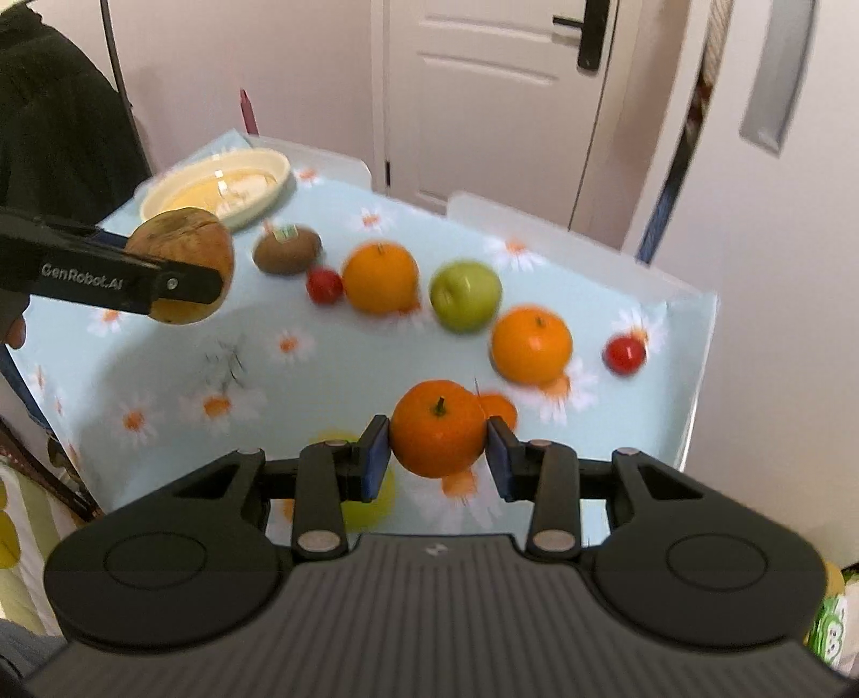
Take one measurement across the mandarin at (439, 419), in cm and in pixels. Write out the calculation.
Physical size ≈ 3.5 cm
Edge pixels: (430, 478), (445, 380)
Size in the image = sqrt((445 - 430)^2 + (478 - 380)^2) = 99 px
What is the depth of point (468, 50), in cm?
103.8
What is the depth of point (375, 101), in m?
1.334
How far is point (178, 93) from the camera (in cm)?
71.5
